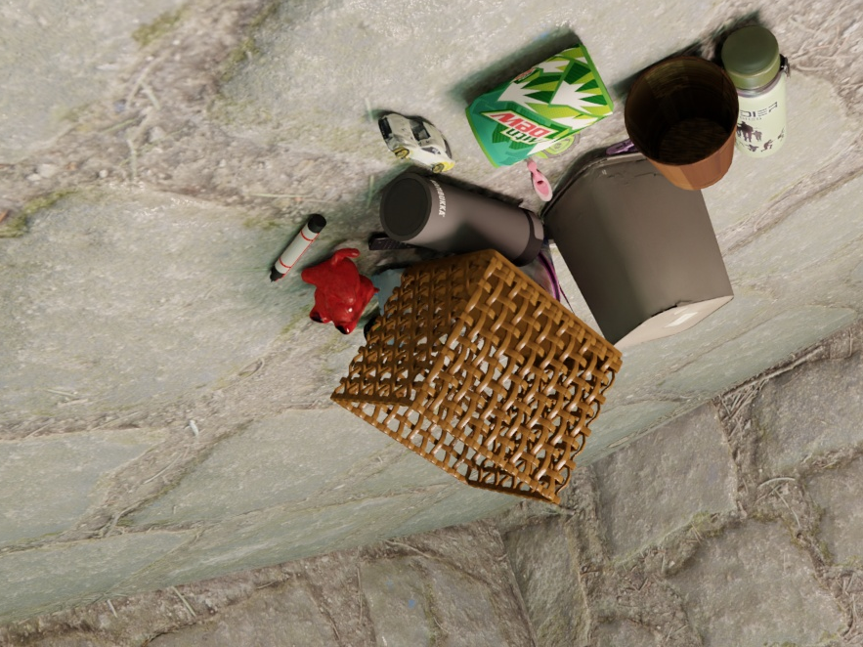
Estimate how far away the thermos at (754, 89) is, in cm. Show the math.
Edges: (747, 25), (771, 154)
True size across the line of sight: about 16.6 cm
Size in the image = sqrt((771 - 747)^2 + (154 - 25)^2) = 131 px
Focal length: about 900 px
Depth = focal length * true size / size in the image = 900 * 16.6 / 131 = 114.0 cm
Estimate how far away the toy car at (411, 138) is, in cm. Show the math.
Edges: (377, 124), (451, 154)
True size across the line of sight: about 8.7 cm
Size in the image = sqrt((451 - 377)^2 + (154 - 124)^2) = 80 px
Depth = focal length * true size / size in the image = 900 * 8.7 / 80 = 97.9 cm
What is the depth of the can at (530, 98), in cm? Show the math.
Edges: (479, 147), (602, 79)
True size across the line of sight: about 15.0 cm
Size in the image = sqrt((602 - 479)^2 + (147 - 79)^2) = 141 px
Depth = focal length * true size / size in the image = 900 * 15.0 / 141 = 95.7 cm
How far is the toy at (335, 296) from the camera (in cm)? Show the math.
Edges: (319, 262), (353, 331)
True size across the line of sight: about 10.3 cm
Size in the image = sqrt((353 - 319)^2 + (331 - 262)^2) = 77 px
Depth = focal length * true size / size in the image = 900 * 10.3 / 77 = 120.4 cm
